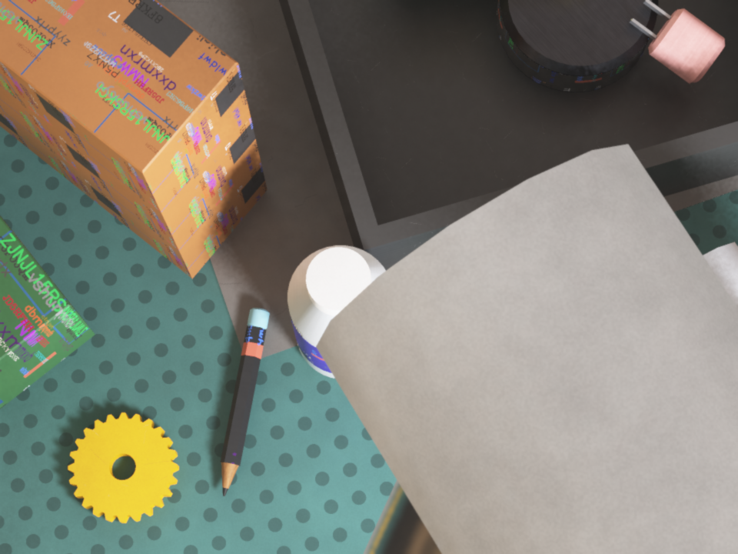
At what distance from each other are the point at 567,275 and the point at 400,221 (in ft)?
1.431

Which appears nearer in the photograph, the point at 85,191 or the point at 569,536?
the point at 569,536

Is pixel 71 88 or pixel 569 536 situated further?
pixel 71 88

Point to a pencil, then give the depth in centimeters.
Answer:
(243, 395), 90.1 centimeters

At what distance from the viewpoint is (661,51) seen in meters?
0.904

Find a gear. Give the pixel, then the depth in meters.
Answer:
(101, 461), 0.895 meters

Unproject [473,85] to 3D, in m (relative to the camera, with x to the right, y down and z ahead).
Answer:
(0.057, -0.105, 0.946)

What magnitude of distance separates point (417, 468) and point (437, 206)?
1.637ft

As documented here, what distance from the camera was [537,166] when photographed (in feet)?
3.068

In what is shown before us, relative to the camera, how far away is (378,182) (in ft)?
3.063

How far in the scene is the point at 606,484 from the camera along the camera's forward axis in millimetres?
409

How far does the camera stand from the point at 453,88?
945 mm

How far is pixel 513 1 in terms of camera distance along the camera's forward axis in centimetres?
91.9

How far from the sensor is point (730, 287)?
2.575 ft

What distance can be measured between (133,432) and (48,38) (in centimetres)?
24.1

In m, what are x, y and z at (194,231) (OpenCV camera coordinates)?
(-0.087, -0.023, 0.864)

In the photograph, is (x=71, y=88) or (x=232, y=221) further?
(x=232, y=221)

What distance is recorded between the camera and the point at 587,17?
91.7cm

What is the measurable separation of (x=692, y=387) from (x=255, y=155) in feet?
1.570
